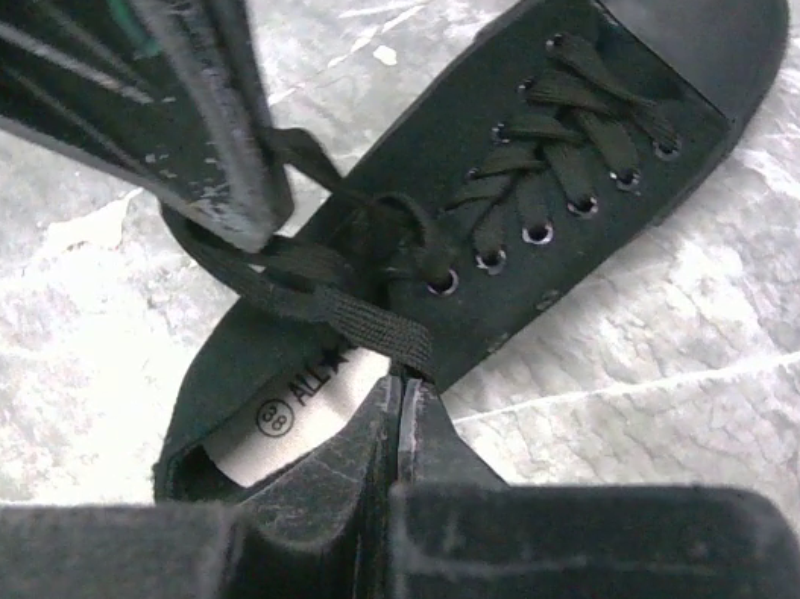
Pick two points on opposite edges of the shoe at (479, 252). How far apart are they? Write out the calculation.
Physical size ~ 7.8 cm
Endpoints: (386, 134), (532, 320)
Size in the image = sqrt((532 - 386)**2 + (320 - 134)**2) = 236 px
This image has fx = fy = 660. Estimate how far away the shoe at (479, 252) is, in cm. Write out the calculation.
Depth = focal length * physical size / size in the image = 660 * 7.8 / 236 = 21.8 cm
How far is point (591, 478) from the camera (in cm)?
24.1
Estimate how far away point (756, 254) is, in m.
0.243
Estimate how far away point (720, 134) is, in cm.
20.5
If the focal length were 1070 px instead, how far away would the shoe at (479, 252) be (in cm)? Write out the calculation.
Depth = focal length * physical size / size in the image = 1070 * 7.8 / 236 = 35.4 cm
